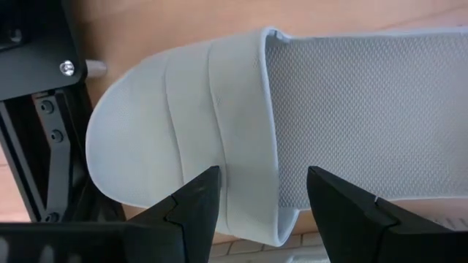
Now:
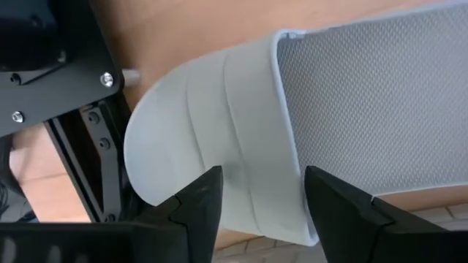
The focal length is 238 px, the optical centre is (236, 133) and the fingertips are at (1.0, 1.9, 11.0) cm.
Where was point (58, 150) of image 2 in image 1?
[1, 139]
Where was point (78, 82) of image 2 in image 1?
[33, 67]
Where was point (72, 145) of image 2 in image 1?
[19, 135]
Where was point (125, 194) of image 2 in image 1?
[74, 192]
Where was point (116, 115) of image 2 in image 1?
[74, 107]
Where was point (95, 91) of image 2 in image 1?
[52, 79]
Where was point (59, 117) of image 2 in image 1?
[6, 103]
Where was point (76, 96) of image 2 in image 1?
[30, 81]
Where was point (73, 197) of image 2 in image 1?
[13, 192]
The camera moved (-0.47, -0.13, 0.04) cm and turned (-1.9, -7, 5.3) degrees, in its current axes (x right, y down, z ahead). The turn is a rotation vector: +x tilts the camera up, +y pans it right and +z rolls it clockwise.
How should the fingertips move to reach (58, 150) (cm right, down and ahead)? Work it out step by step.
In image 1: (1, 139)
Lens distortion: small
Without the rotation = (1, 139) rotated by (1.9, 7, -5.3) degrees = (54, 149)
Parallax in x = 54 - 58 = -4 px, too small to triangulate
Depth ≈ 20.8 cm
Right of the camera ≈ -15.8 cm
Down from the camera ≈ 1.5 cm
Offset = (right, down, depth) - fingertips = (-15.8, 1.5, 20.8) - (1.0, 1.9, 11.0) = (-16.8, -0.4, 9.8) cm
Between the fingers? no
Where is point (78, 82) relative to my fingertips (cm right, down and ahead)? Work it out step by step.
In image 1: (33, 67)
Lens distortion: small
Without the rotation = (33, 67) rotated by (1.9, 7, -5.3) degrees = (72, 81)
Parallax in x = 72 - 78 = -6 px, too small to triangulate
Depth ≈ 17.3 cm
Right of the camera = (x - centre x) × depth / focal length = (78 - 236) × 17.3 / 238 = -11.5 cm
Down from the camera = (y - centre y) × depth / focal length = (82 - 133) × 17.3 / 238 = -3.7 cm
Offset = (right, down, depth) - fingertips = (-11.5, -3.7, 17.3) - (1.0, 1.9, 11.0) = (-12.5, -5.6, 6.3) cm
Between the fingers? no
